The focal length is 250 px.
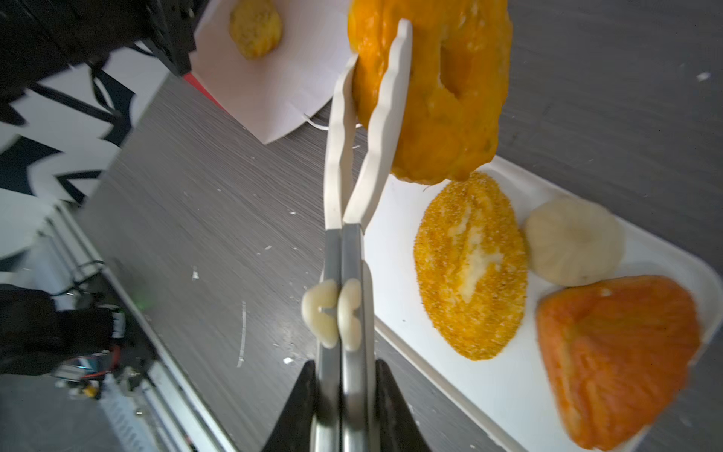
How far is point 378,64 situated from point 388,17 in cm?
1.7

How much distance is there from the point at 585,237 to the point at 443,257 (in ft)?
0.39

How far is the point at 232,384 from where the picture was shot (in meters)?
0.33

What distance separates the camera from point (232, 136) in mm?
416

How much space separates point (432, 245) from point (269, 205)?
0.24m

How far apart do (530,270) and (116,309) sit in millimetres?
573

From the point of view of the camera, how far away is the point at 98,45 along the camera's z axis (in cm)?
17.5

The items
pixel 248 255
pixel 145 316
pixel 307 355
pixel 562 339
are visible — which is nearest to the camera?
pixel 562 339

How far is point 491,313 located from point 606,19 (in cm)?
34.1

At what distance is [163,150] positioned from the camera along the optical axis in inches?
18.10

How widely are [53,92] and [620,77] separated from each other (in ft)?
2.70

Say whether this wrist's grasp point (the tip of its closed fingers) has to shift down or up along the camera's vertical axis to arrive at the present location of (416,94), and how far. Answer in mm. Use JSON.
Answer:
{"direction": "up", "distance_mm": 106}

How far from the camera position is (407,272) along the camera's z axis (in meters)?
0.29

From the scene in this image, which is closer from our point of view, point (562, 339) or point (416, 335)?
point (562, 339)

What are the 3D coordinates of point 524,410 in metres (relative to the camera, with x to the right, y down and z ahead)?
(0.167, 0.160, 0.236)

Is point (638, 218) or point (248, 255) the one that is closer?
point (638, 218)

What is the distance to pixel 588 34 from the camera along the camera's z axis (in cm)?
28.6

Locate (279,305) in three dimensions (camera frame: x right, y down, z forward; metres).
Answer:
(-0.086, 0.095, 0.332)

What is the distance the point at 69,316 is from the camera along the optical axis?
13.61 inches

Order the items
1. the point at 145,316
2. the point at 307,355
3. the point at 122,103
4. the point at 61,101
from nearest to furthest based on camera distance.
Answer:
the point at 307,355 < the point at 145,316 < the point at 61,101 < the point at 122,103

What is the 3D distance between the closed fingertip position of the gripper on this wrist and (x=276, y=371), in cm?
26.5

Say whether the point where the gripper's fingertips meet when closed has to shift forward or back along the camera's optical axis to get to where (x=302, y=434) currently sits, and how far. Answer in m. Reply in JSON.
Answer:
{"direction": "back", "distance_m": 0.033}

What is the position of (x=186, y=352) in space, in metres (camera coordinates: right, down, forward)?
(-0.227, 0.167, 0.361)

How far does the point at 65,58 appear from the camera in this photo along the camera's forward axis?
0.17 meters

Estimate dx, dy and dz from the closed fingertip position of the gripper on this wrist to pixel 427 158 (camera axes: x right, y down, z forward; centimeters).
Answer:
(4.1, -8.3, 3.0)

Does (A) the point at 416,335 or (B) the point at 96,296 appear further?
(B) the point at 96,296

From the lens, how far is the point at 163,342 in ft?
1.24
